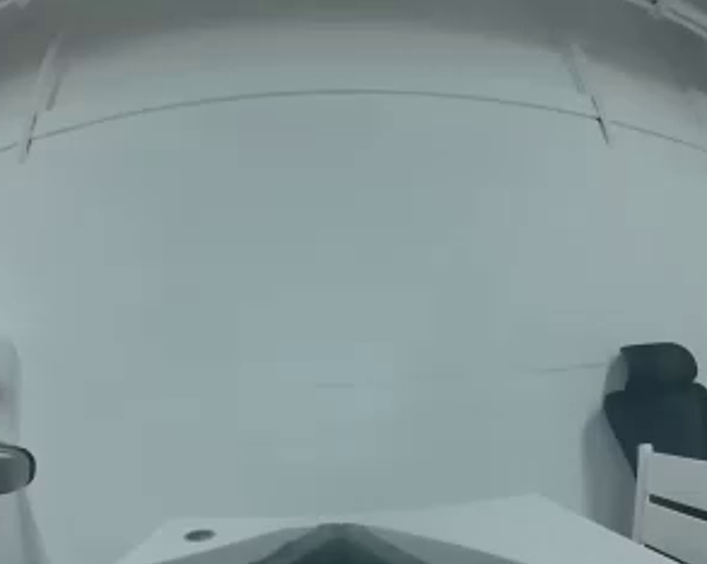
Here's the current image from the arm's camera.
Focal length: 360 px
Figure out the depth difference between the black office chair at (657, 413) and the closer table at (546, 533)
(Unit: mm) Tell me briefly. 447 millimetres more distance.
distance camera the spot at pixel (406, 244)
(Unit: mm) Tell me briefly. About 1182 millimetres.
the spot at pixel (244, 206) further than 700 millimetres from cam yes
Is the spot at pixel (628, 259) nearer to the point the photo was taken from than the spot at pixel (85, 372)? no
How far do you reckon the table at (546, 533) is from the black office chair at (657, 413) in mm? Answer in a sentence. I'd say 812 millimetres.
depth from camera for the spot at pixel (56, 102)
(Unit: mm) Tell me briefly. Somewhere near 1245 millimetres.
Distance of the spot at pixel (56, 102) relative to the spot at pixel (244, 206) in mm? Tell me briefly. Close to 1049 millimetres.
